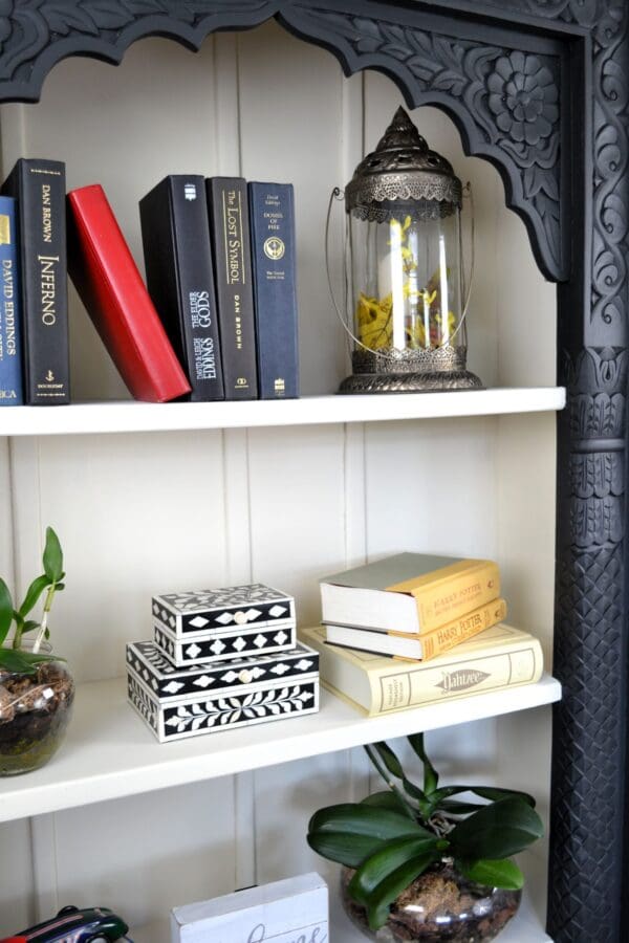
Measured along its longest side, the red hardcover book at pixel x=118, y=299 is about 0.23 metres.
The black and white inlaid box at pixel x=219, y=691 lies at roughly 1.48 metres from the camera.
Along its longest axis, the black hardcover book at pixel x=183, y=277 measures 0.23 metres.
